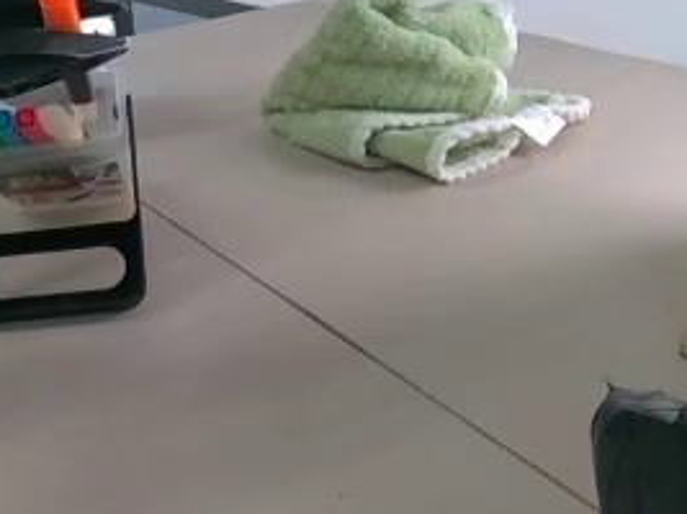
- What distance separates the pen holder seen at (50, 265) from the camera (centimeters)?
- 45.5 centimeters
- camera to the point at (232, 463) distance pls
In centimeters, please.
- 32.9 centimeters
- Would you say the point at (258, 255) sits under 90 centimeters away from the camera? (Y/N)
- Y
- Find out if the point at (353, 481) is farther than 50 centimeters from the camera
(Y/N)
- N
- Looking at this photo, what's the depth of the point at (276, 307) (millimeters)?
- 430 millimeters
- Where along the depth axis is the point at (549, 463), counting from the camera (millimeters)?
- 335 millimeters
